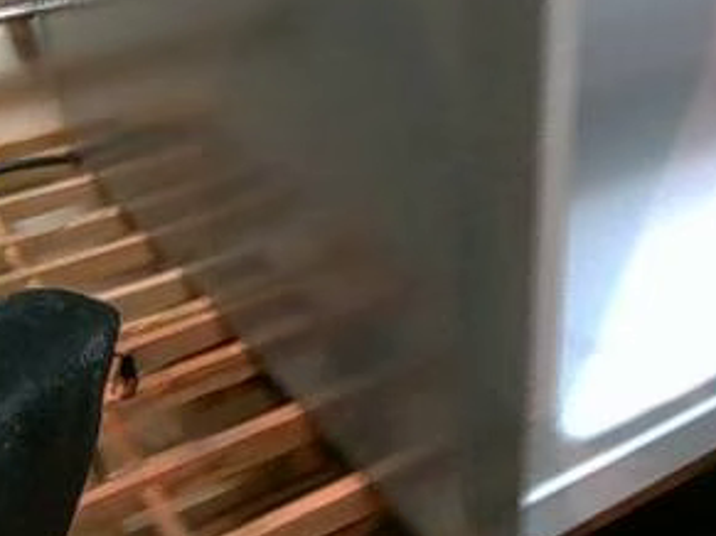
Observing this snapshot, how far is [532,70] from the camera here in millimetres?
207

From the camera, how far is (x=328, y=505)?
0.33 m

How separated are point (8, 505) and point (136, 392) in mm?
317

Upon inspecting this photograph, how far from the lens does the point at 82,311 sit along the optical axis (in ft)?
0.31

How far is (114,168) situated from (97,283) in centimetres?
6.0

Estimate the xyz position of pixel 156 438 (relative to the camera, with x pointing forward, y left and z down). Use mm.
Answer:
(384, 78, 66)

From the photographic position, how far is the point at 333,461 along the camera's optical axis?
0.36 metres

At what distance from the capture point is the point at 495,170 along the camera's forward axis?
8.76 inches

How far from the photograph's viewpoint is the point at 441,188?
24.0 centimetres

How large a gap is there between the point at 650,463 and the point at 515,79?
0.476ft

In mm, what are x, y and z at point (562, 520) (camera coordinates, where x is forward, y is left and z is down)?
(291, -59, 73)

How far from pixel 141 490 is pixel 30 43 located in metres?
0.33

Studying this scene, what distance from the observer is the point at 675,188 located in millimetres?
423

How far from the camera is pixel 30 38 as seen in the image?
56.8cm

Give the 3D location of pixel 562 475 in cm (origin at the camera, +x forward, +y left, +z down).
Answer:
(28.9, -5.9, 6.0)

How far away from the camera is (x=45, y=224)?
1.751 feet
